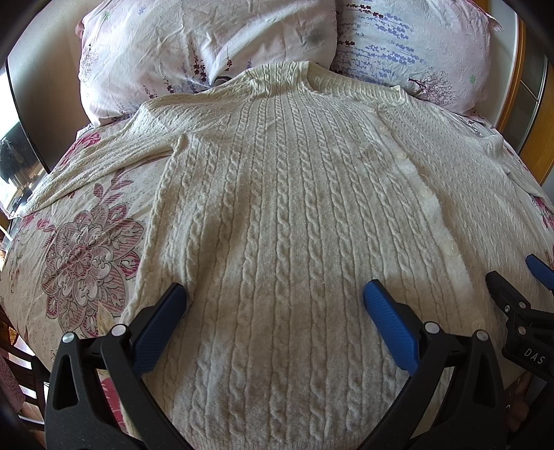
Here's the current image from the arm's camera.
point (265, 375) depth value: 83 millimetres
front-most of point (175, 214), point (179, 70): Point (175, 214)
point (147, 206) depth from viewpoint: 156 millimetres
